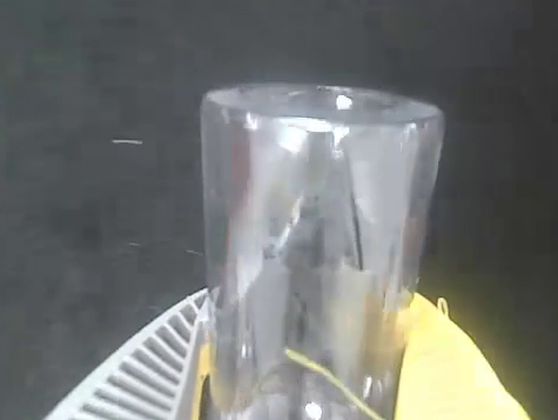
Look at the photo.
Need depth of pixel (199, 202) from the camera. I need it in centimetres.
Close to 14.2 cm.
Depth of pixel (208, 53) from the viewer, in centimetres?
Approximately 13.2 cm.
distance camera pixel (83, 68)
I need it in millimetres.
Its depth is about 132 mm.
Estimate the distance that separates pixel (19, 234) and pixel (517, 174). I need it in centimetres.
Close to 13.3 cm.
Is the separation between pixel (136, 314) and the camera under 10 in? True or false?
true
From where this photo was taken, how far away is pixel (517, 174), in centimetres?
Pixel (517, 174) sits about 14.2 cm away.
